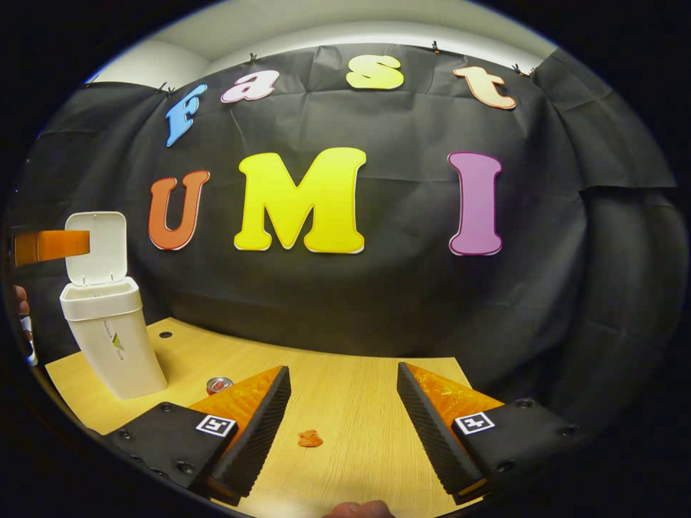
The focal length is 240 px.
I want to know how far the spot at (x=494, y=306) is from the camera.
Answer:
20.5 in.
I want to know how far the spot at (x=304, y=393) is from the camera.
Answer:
17.1 in.
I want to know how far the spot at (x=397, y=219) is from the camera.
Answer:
20.3 in.
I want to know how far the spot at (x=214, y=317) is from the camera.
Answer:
24.8 in.
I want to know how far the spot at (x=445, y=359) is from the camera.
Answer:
23.1 in.
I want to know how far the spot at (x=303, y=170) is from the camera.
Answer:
20.9 in.
